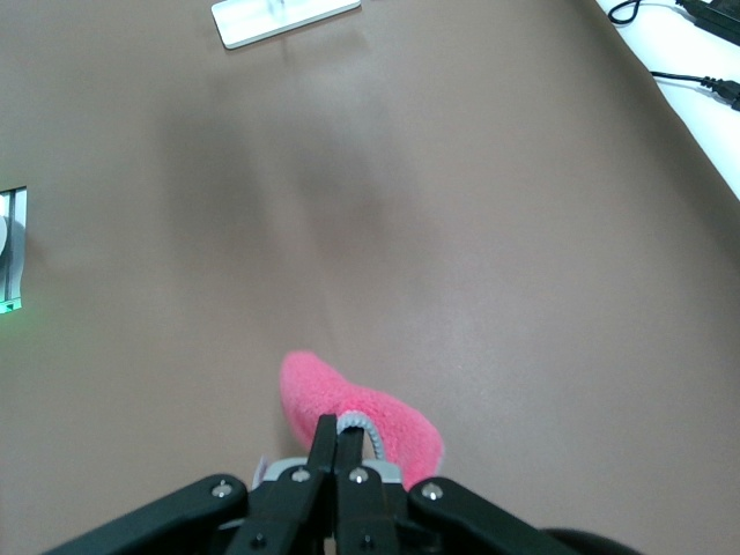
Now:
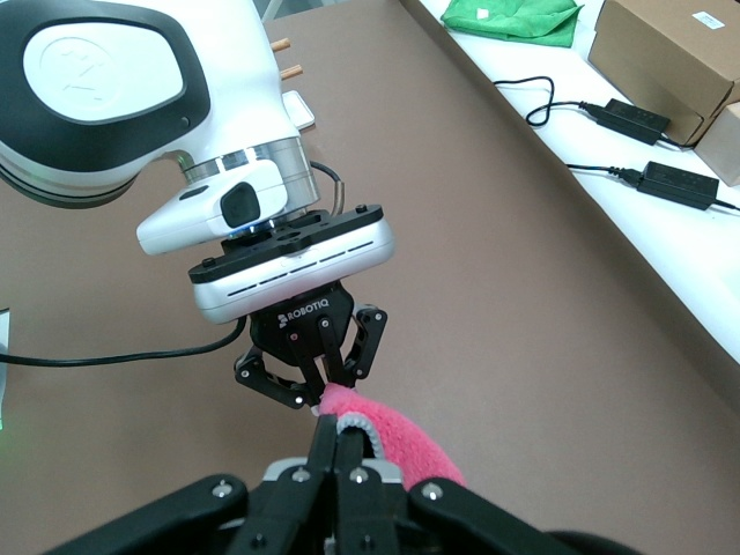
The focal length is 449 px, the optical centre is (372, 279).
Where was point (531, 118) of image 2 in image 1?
[615, 14]
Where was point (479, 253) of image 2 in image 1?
[537, 166]
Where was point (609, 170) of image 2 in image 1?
[703, 81]
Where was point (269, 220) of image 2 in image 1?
moved
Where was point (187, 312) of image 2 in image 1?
[212, 204]
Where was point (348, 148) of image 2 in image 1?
[398, 36]
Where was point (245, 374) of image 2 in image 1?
moved
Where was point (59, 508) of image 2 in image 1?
[79, 388]
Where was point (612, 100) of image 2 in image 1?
out of view
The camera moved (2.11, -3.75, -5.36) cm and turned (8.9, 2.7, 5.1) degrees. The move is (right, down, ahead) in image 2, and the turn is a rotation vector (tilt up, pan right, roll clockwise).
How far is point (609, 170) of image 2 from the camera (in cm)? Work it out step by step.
Match in image 1: (703, 81)
Lens distortion: small
With the camera's turn undone = (703, 81) rotated by (-8.9, -2.7, -5.1) degrees = (640, 139)
Disparity in x = 640 - 609 = 31 px
Pixels from centre = 640 - 372 = 268 px
Depth = (focal length · move right - pixels from centre · move ahead) / disparity = (449 · 2.11 - 268 · (-5.36)) / 31 = (947.39 - (-1436.48)) / 31 = 2383.87 / 31 = 76.9 cm
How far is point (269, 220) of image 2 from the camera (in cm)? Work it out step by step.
Match in image 1: it moved, so can't triangulate
Depth by eye ≈ 28.0 cm
